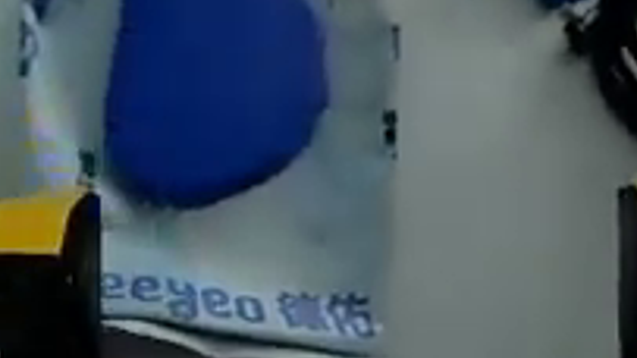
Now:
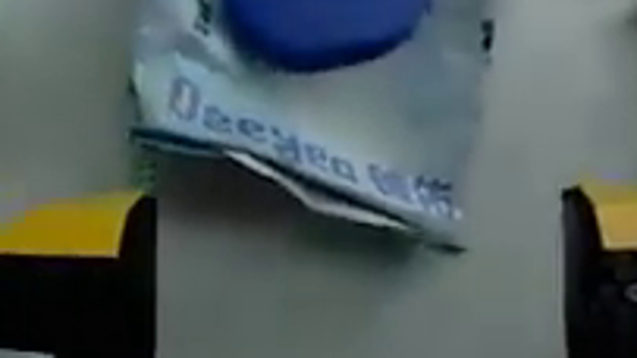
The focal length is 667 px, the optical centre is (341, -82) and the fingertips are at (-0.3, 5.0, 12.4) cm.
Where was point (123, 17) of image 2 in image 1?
[9, 186]
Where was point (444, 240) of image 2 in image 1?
out of view
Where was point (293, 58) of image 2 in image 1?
[183, 194]
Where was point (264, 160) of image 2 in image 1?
[160, 322]
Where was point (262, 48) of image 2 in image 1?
[150, 191]
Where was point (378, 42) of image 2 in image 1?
[275, 155]
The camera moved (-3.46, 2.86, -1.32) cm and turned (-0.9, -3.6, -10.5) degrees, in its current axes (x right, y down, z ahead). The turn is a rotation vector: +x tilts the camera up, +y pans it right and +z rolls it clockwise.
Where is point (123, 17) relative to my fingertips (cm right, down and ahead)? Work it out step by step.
Match in image 1: (9, 186)
Lens distortion: too large to triangulate
Estimated depth ≈ 19.5 cm
Right of the camera ≈ -6.7 cm
Down from the camera ≈ 3.0 cm
From the fingertips = (right, down, depth) − fingertips = (-6.7, 3.0, 19.5) − (-0.3, 5.0, 12.4) = (-6.4, -2.0, 7.1) cm
If I closed now, would that point be between the fingertips? no
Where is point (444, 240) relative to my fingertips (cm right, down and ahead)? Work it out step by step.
Match in image 1: out of view, so can't triangulate
Estimated depth ≈ 17.1 cm
Right of the camera ≈ 2.9 cm
Down from the camera ≈ 9.1 cm
From the fingertips = (right, down, depth) − fingertips = (2.9, 9.1, 17.1) − (-0.3, 5.0, 12.4) = (3.2, 4.1, 4.7) cm
If I closed now, would that point be between the fingertips? no
